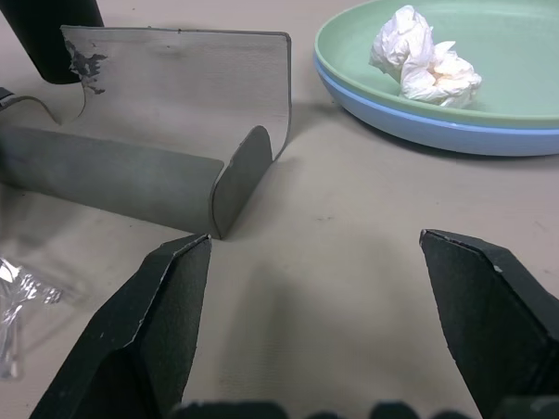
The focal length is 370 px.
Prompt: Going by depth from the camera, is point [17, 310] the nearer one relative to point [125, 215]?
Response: Yes.

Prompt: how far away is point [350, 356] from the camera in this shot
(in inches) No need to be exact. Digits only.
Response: 4

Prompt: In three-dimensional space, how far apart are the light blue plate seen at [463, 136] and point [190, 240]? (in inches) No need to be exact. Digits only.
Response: 5

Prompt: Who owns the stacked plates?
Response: Can't tell from the photo.

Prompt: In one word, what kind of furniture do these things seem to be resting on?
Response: Table

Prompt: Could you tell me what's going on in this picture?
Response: Two dark gripper jaws reach over a pale surface holding a grey scoop-like object, stacked green and blue plates with crumpled white paper on top, and a bit of clear plastic.

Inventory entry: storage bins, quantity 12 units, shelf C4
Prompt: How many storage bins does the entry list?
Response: 12 units

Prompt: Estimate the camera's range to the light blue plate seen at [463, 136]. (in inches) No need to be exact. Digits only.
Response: 6

